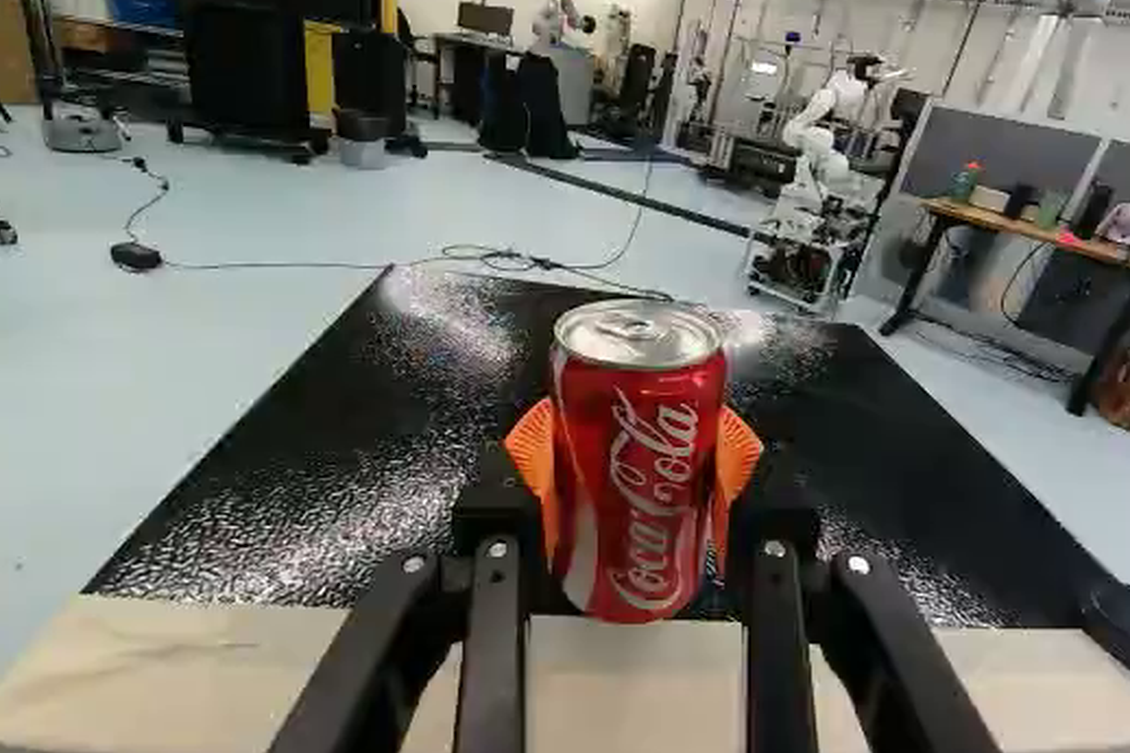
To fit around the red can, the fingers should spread 5 cm.
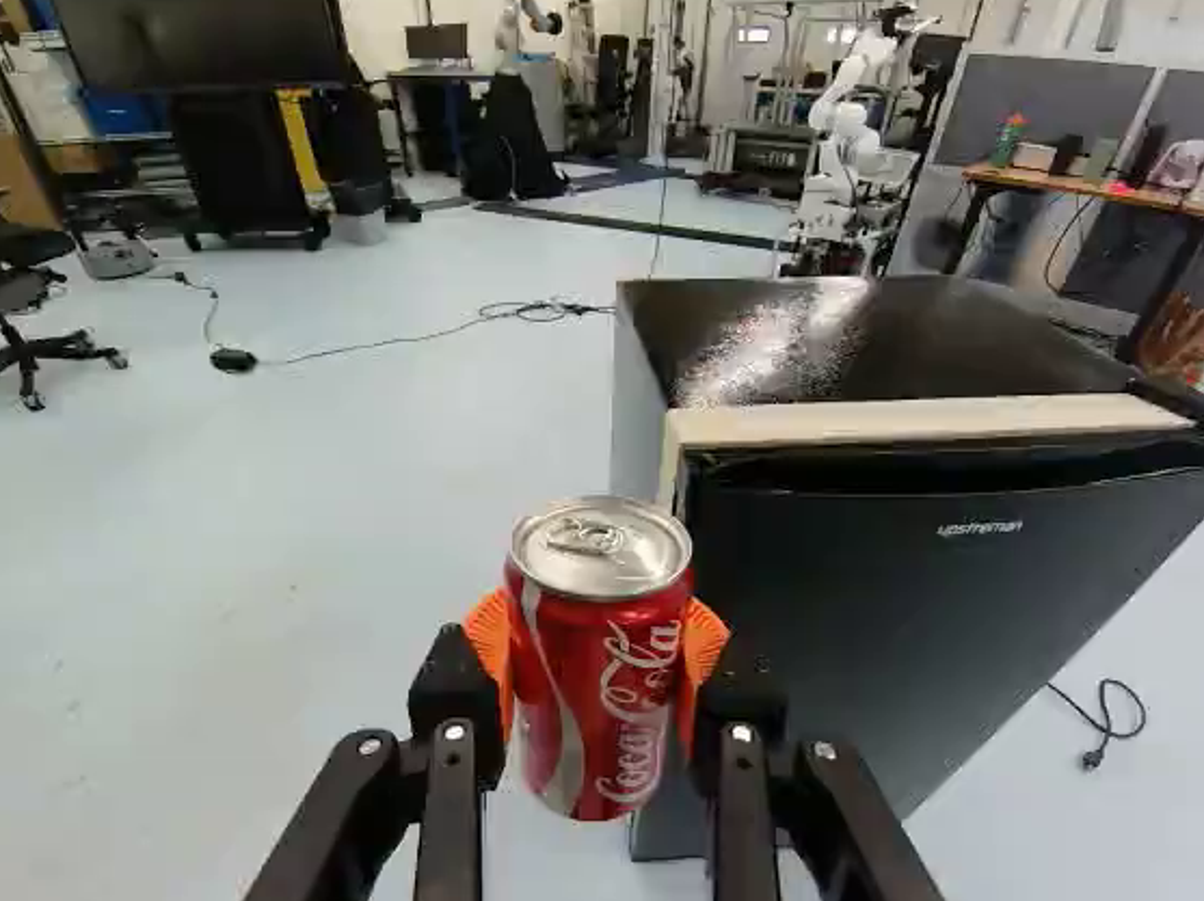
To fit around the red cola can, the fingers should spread 5 cm.
